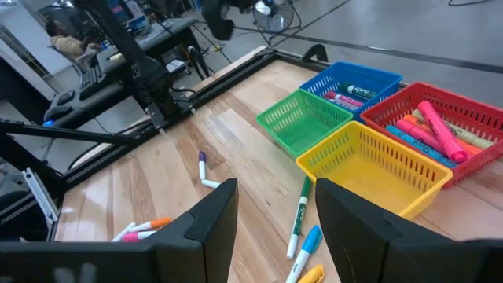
> How far must you still advance to be level with the blue marker at (402,134)?
[a] 26.2 cm [b] 57.5 cm [c] 11.9 cm [d] 5.4 cm
a
> Where does the green marker at (302,201) sit, left or right, with respect to the gripper?
[a] right [b] left
a
> Is the blue marker at (402,134) right of the gripper or left of it?
[a] right [b] left
a
